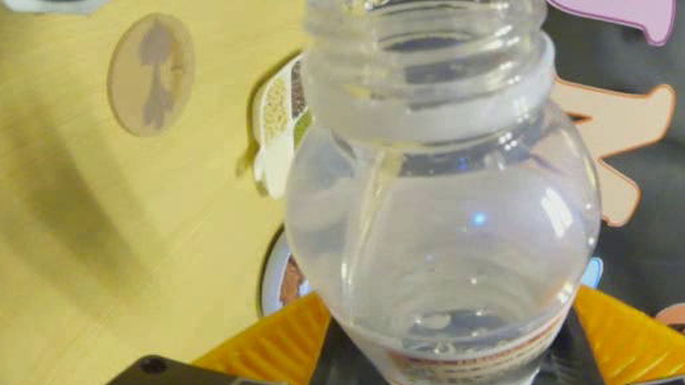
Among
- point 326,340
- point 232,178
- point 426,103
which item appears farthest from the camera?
point 232,178

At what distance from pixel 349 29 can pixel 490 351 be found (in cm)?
7.8

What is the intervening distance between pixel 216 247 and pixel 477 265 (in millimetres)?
363

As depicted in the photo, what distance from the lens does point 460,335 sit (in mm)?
81

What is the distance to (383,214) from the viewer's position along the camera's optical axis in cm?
7.7

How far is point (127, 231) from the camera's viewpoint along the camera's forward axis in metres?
0.276

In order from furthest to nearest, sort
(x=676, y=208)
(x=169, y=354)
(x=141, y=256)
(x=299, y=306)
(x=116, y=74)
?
(x=676, y=208)
(x=169, y=354)
(x=141, y=256)
(x=116, y=74)
(x=299, y=306)

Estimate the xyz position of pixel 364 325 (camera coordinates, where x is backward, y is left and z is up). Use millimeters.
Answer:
(-89, -3, -32)

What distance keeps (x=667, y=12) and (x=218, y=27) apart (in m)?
0.784

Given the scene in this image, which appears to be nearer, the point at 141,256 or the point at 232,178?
the point at 141,256

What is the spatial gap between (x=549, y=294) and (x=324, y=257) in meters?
0.045

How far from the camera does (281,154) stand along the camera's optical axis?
0.487 meters

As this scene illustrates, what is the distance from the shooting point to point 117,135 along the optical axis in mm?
251

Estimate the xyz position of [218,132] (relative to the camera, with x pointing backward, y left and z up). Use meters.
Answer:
(-0.368, 0.112, 0.055)

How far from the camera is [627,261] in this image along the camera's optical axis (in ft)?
2.830

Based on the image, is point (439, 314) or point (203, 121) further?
point (203, 121)

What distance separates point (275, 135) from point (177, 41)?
0.197 meters

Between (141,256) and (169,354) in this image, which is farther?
(169,354)

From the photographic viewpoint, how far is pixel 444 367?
9.3 cm

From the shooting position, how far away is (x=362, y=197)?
0.077 m

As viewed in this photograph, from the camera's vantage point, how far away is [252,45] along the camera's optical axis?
0.377m

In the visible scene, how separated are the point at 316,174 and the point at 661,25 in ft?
2.788

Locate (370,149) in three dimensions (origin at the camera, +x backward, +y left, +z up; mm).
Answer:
(-73, -5, 8)
